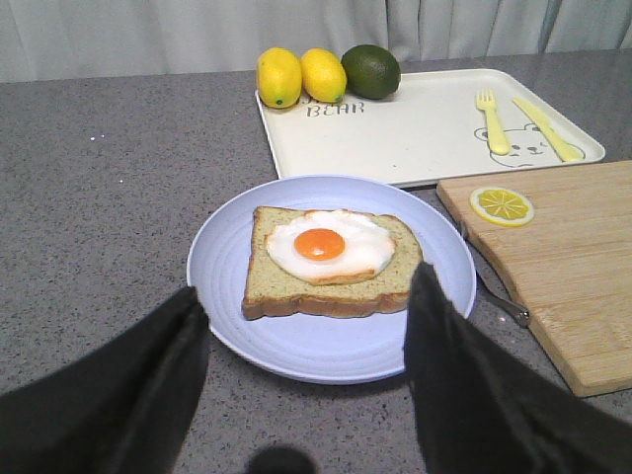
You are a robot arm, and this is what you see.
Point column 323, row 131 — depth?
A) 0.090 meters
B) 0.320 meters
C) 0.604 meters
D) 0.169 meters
C
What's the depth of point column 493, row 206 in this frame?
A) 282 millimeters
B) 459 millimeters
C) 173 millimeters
B
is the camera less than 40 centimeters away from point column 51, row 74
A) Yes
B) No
B
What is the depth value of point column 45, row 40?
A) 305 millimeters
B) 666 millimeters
B
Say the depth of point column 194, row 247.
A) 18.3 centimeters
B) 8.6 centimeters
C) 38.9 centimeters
C
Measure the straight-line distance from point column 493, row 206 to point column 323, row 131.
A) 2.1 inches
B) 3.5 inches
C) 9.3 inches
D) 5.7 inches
C
